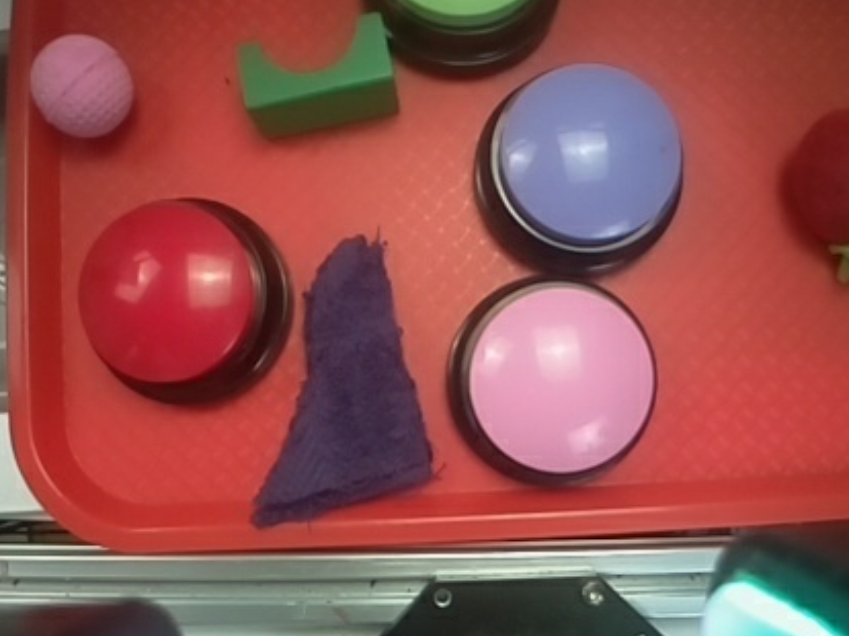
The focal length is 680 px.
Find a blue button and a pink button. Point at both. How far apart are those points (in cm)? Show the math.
Blue button: at (587, 159), depth: about 25.3 cm
Pink button: at (556, 376), depth: about 25.1 cm
Difference across the image: about 8.3 cm
Depth difference = 25.3 - 25.1 = 0.2 cm
Total distance = sqrt(difference across the image^2 + depth difference^2) = sqrt(8.3^2 + 0.2^2) = 8.3 cm
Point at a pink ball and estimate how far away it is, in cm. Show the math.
Pixel: (81, 81)
Opposite edges: (44, 48), (120, 125)
Apparent size = sqrt((120 - 44)^2 + (125 - 48)^2) = 108 px
Physical size: about 4.1 cm
Depth = focal length * physical size / apparent size = 680 * 4.1 / 108 = 25.8 cm
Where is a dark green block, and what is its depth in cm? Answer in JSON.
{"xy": [318, 81], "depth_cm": 26.1}
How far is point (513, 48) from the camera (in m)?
0.276
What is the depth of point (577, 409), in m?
0.251
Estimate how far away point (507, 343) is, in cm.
25.3
